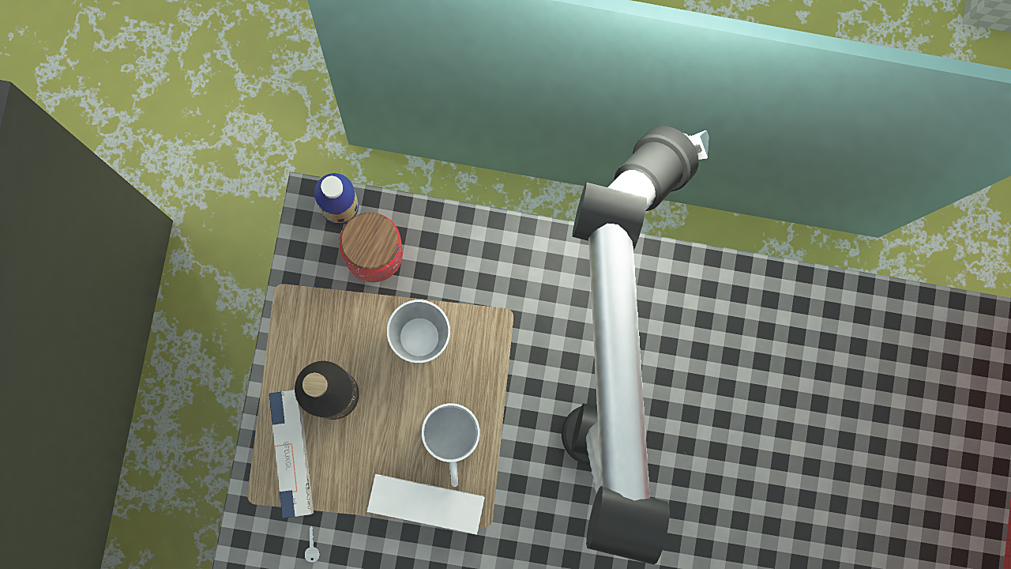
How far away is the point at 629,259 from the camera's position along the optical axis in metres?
1.438

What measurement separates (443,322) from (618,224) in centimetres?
42.1

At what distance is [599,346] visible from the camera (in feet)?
4.596

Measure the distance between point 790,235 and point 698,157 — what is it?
4.054ft

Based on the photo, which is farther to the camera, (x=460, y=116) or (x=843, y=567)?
(x=460, y=116)

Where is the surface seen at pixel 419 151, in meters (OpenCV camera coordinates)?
(-0.188, -0.292, 2.662)

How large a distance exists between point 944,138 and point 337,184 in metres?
0.990

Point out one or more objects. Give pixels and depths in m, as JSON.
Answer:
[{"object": "bottle", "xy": [336, 198], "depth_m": 1.747}, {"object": "block", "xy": [426, 504], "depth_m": 1.788}]

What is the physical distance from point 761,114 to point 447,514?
0.833 meters

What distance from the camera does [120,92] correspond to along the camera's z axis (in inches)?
106.12

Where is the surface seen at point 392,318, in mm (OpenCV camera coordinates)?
(-164, 50, 1755)

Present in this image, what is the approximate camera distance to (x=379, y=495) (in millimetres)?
1786

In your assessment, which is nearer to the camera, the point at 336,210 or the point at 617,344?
the point at 617,344

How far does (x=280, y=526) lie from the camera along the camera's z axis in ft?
5.922

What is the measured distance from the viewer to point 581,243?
1887mm

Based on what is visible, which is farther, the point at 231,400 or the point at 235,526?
the point at 231,400

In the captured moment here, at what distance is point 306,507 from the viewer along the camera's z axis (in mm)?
1772

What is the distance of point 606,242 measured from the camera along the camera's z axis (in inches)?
56.70
